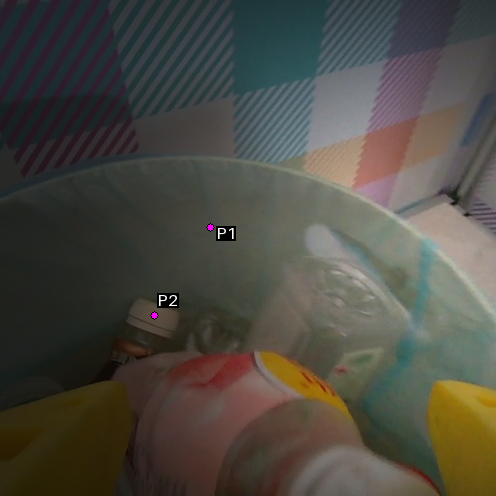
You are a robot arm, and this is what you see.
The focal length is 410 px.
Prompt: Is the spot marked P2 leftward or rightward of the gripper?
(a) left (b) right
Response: (a)

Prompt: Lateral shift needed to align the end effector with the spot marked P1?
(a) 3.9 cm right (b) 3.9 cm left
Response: (b)

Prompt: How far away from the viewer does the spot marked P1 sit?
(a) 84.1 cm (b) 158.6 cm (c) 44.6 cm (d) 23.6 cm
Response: (d)

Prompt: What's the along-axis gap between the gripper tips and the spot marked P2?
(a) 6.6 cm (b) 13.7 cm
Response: (b)

